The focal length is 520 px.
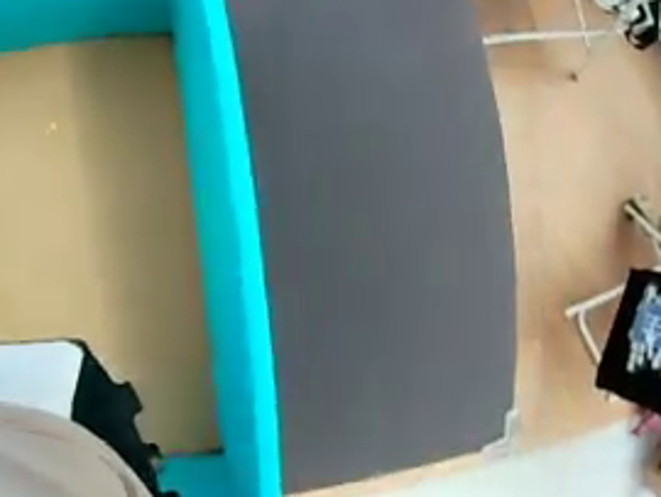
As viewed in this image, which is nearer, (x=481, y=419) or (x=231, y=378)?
(x=231, y=378)

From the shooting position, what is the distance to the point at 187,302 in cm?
31.0

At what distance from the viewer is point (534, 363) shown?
135.8cm

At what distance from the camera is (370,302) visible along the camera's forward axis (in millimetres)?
356

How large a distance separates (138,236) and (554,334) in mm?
1345

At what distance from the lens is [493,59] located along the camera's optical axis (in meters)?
1.31

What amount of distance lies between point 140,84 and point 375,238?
0.18 m

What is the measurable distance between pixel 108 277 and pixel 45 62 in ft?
0.48

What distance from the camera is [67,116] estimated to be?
284mm

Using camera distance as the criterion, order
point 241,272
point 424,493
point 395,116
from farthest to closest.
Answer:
point 424,493, point 395,116, point 241,272

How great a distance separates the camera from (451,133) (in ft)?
1.23

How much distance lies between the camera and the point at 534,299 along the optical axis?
1.35 metres

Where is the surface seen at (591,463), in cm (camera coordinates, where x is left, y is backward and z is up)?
(-92.9, -148.9, -64.7)

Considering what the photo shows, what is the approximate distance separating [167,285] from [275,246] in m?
0.07

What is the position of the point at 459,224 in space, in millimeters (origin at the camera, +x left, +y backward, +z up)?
(-96, -379, 20)

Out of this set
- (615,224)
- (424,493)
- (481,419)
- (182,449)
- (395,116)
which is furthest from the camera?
(615,224)

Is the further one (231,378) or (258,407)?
(231,378)

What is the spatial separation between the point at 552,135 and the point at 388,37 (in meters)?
1.19

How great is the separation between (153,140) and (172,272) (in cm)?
8.4

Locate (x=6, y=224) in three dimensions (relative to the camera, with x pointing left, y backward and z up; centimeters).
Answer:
(19.4, -27.2, 2.1)

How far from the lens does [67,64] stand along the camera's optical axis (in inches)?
11.16

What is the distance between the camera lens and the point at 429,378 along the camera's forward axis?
374 mm

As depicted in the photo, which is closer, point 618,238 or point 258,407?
point 258,407
